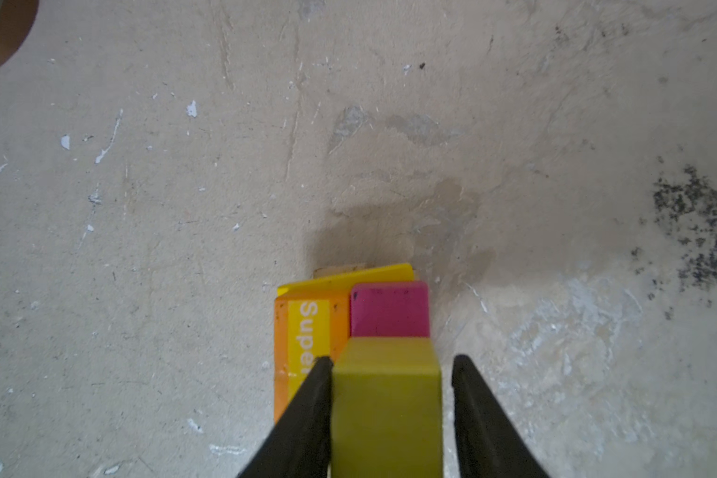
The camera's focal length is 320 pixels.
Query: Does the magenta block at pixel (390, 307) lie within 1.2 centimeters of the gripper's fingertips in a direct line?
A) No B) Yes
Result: A
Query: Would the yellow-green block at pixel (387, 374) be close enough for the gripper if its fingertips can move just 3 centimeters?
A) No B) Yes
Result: B
